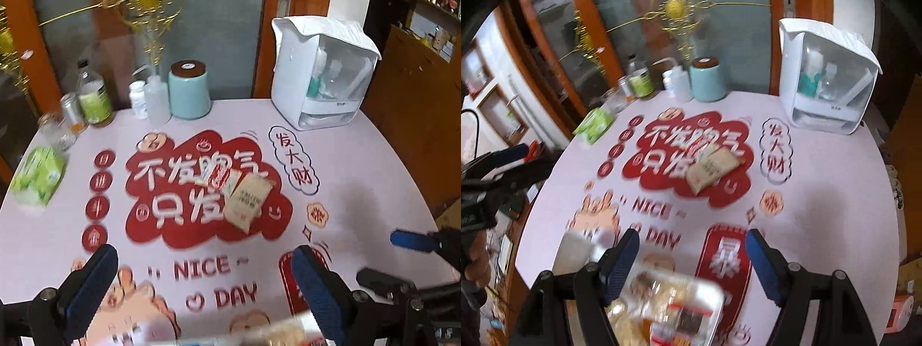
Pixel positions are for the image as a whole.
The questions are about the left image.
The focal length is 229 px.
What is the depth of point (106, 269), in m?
0.097
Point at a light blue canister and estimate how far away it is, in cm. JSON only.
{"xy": [188, 91], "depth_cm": 52.5}
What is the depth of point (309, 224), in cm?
40.8
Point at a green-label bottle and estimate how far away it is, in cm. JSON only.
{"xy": [94, 98], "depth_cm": 50.4}
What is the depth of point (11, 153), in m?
0.723
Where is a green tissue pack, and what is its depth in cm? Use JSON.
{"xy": [40, 174], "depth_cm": 43.5}
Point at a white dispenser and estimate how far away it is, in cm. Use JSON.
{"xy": [323, 74], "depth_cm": 46.0}
